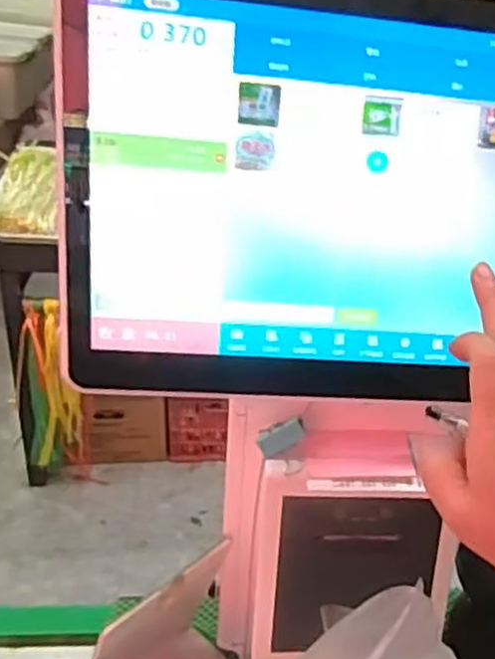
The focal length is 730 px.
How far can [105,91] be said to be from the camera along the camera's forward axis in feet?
1.265

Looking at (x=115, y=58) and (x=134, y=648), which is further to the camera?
(x=134, y=648)

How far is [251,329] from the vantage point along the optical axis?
0.432 m

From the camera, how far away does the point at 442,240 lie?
411 millimetres

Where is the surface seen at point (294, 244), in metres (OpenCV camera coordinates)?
(0.028, -0.049, 0.416)

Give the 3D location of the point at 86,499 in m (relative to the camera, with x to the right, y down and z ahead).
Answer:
(-0.413, 0.449, 2.062)

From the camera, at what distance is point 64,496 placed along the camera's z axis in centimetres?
210.4

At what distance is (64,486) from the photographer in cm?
213.2

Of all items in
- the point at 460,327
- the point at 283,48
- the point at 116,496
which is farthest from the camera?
the point at 116,496

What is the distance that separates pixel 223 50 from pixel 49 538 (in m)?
1.892

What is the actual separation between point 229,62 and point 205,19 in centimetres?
2.3

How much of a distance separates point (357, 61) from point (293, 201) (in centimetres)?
8.2

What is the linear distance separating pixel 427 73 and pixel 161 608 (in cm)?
42.0

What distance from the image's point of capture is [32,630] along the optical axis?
894mm

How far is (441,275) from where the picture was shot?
1.367 feet

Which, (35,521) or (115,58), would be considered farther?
(35,521)

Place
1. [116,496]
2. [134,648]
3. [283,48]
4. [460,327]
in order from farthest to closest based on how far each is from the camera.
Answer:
[116,496], [134,648], [460,327], [283,48]

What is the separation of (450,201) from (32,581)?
189.5 cm

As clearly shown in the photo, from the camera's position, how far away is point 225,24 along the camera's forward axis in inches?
14.77

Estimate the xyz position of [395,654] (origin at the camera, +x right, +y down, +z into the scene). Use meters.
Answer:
(0.088, 0.191, 0.427)

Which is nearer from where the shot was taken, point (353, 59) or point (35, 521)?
point (353, 59)

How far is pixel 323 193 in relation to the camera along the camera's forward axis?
0.405 m

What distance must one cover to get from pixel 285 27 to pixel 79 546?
185.3cm
